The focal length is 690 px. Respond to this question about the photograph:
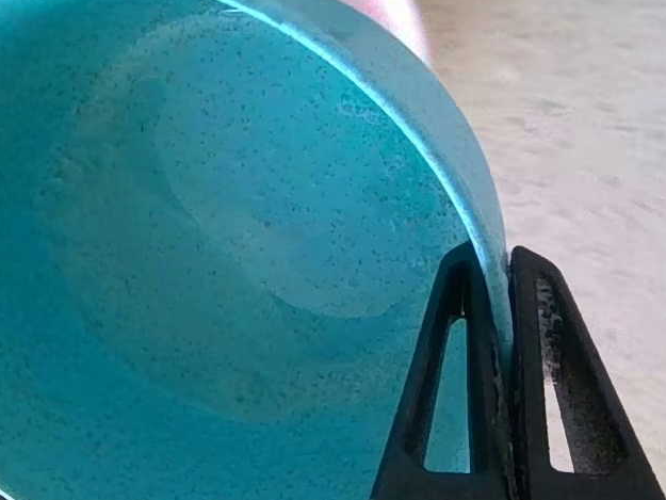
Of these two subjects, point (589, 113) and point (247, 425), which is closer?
point (247, 425)

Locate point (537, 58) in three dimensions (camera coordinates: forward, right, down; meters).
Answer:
(0.244, 0.073, -0.069)

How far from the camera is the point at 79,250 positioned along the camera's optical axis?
0.566ft

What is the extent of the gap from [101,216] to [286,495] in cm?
7.8

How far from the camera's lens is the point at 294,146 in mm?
163

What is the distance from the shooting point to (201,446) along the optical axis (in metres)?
0.170

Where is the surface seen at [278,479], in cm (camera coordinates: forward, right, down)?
(16.2, -1.3, 5.4)

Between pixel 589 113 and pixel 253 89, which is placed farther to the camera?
pixel 589 113

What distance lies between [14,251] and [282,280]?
0.060 metres

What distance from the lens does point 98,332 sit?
0.176 meters

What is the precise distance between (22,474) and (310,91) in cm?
10.2

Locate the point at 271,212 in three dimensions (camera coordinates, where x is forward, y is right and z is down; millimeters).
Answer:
(172, -14, -9)

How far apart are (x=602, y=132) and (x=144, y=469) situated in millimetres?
194

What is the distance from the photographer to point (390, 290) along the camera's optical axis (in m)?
0.169

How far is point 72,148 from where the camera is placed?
0.165 meters

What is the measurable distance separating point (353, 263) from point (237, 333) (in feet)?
0.115

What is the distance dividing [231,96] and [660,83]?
0.169 meters

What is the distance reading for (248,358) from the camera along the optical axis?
0.585 ft

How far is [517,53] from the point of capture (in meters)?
0.244

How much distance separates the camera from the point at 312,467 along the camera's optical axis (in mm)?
162

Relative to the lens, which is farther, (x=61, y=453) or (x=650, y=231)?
(x=650, y=231)
